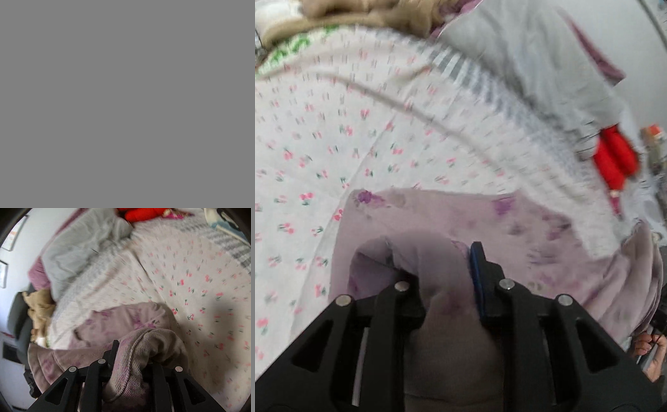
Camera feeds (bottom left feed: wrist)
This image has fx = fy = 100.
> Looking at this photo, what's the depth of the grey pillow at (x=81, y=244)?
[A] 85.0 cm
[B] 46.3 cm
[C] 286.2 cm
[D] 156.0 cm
B
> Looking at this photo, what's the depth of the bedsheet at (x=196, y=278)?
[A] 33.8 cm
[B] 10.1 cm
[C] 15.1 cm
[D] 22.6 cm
C
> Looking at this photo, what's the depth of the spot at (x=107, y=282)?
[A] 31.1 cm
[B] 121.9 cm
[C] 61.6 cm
A
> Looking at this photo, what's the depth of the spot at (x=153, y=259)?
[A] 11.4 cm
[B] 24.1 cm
B
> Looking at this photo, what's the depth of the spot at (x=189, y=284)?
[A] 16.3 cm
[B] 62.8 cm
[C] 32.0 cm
A
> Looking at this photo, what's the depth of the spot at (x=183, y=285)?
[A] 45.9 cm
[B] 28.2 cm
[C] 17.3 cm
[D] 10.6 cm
C
